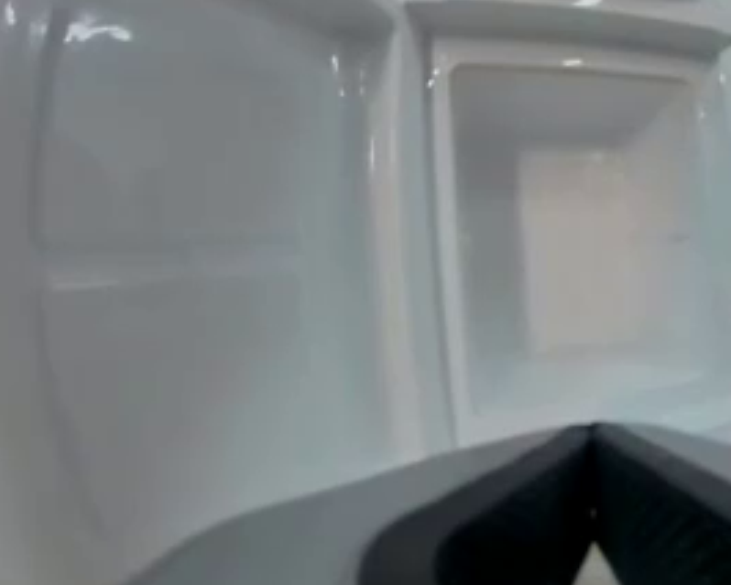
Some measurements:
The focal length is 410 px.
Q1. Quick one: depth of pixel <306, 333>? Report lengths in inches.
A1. 10.2

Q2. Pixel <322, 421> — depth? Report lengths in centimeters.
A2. 26.3

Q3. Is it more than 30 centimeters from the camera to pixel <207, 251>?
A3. no

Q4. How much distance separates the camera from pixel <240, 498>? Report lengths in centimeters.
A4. 22.0

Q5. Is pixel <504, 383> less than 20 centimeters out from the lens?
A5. no

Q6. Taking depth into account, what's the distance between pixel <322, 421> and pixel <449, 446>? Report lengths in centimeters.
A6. 10.1

